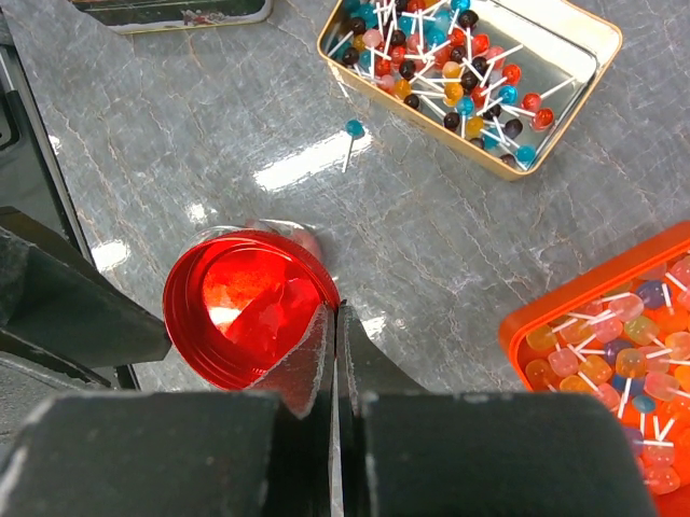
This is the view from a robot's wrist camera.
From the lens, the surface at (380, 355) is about 10.1 centimetres away.
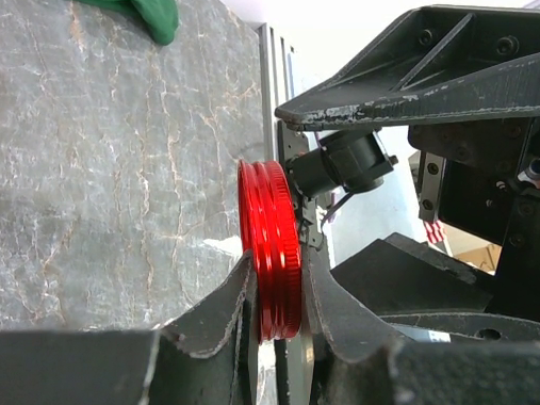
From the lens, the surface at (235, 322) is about 8.1 centimetres away.
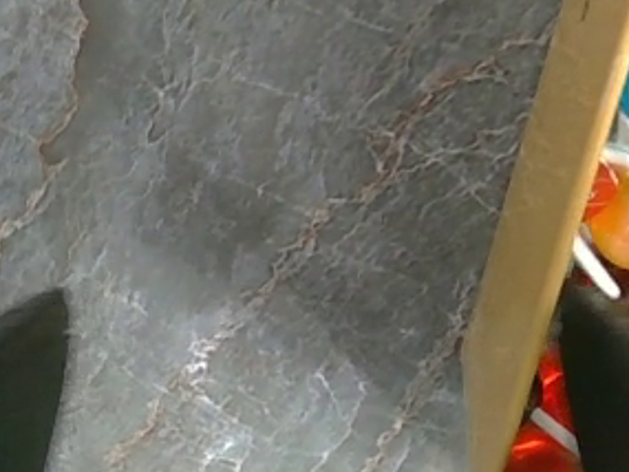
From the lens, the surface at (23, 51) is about 16.0 centimetres away.
